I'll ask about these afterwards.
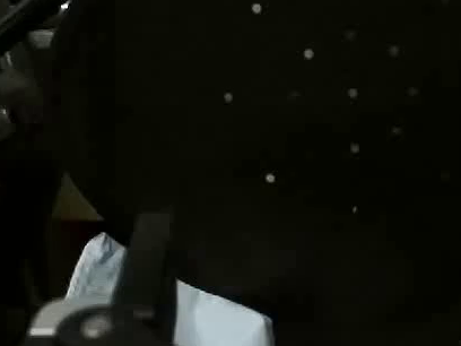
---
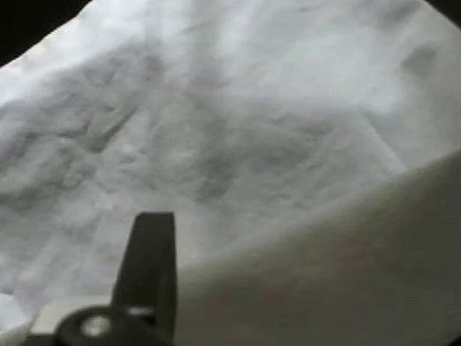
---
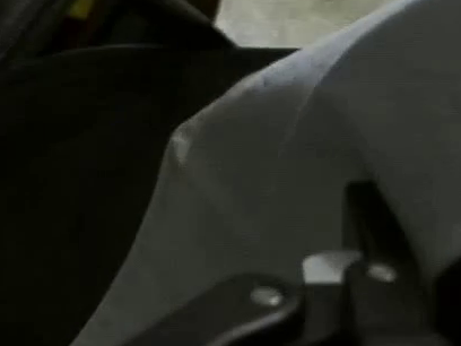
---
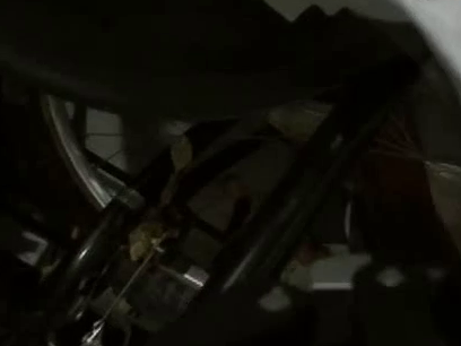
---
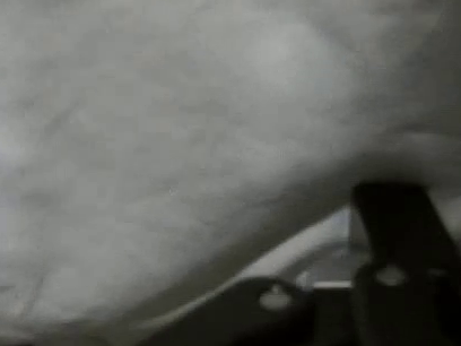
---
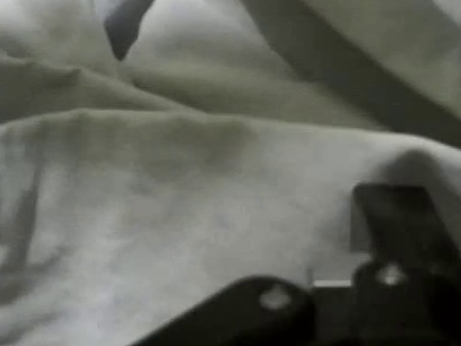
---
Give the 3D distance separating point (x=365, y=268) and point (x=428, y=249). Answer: 0.014 m
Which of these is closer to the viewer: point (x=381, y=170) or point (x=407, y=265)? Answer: Point (x=407, y=265)
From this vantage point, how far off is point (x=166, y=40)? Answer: 0.192 m
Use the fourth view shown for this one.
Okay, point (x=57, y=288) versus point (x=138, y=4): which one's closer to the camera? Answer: Point (x=138, y=4)
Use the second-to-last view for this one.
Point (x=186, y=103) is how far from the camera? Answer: 0.164 m
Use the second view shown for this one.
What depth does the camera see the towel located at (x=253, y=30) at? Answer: 0.264 m
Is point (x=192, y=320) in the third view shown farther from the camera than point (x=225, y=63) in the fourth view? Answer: Nope
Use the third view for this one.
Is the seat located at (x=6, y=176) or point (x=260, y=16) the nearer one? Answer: The seat located at (x=6, y=176)
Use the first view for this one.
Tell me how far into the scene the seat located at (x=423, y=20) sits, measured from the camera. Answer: 0.564 m
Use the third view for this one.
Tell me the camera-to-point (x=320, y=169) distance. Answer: 0.160 m
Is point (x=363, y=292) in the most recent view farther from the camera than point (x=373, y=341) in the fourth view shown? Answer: Yep
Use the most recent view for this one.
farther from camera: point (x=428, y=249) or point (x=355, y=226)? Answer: Point (x=355, y=226)
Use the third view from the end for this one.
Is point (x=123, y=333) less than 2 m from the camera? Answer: Yep
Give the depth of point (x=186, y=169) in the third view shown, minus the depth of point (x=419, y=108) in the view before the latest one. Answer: 0.039 m
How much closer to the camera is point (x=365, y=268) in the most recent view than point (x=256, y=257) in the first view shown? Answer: 0.523 m
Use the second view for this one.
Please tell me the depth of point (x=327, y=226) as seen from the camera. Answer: 0.223 m
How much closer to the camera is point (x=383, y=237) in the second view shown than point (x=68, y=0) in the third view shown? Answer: 0.440 m
